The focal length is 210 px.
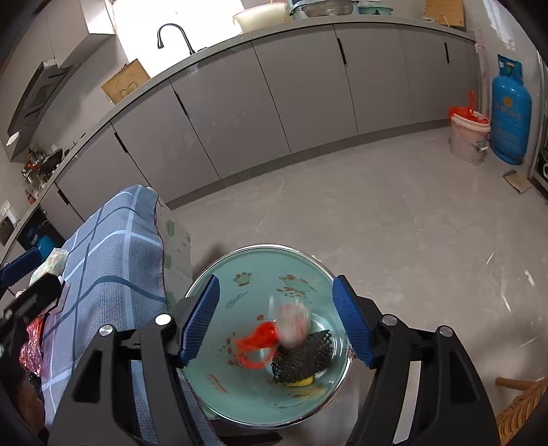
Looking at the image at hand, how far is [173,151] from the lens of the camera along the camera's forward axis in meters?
1.009

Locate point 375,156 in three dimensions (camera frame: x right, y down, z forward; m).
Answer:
(0.544, -0.373, 1.011)

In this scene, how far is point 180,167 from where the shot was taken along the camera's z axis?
42.66 inches

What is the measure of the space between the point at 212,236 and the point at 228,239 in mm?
110

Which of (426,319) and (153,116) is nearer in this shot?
(426,319)

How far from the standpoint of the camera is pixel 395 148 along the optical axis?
1015mm

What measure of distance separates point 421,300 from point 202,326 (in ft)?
2.098

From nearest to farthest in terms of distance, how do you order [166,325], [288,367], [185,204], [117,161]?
[166,325] < [288,367] < [117,161] < [185,204]

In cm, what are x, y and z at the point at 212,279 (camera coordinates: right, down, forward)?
(-3.2, 2.8, 10.5)

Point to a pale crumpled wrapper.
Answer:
(291,323)

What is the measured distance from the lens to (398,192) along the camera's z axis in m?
0.796

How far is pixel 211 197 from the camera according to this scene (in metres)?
1.236

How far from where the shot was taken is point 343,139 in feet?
3.557

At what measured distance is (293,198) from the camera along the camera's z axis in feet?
3.236

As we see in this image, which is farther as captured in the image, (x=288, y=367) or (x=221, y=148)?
(x=221, y=148)

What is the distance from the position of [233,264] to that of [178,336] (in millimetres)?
219

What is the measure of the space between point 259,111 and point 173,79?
472 millimetres

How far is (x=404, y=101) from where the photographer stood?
35.80 inches
